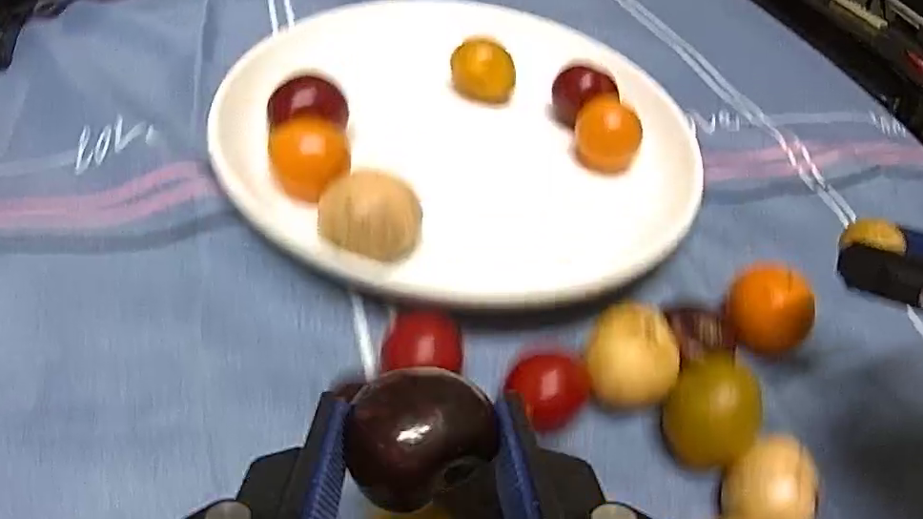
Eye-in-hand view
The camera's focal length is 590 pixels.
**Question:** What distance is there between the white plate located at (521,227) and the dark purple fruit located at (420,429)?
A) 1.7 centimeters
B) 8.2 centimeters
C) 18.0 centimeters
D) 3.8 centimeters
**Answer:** C

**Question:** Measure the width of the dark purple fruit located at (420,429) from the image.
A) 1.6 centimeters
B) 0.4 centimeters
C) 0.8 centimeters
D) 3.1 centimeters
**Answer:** D

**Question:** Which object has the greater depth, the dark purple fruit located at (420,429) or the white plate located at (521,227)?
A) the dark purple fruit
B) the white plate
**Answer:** B

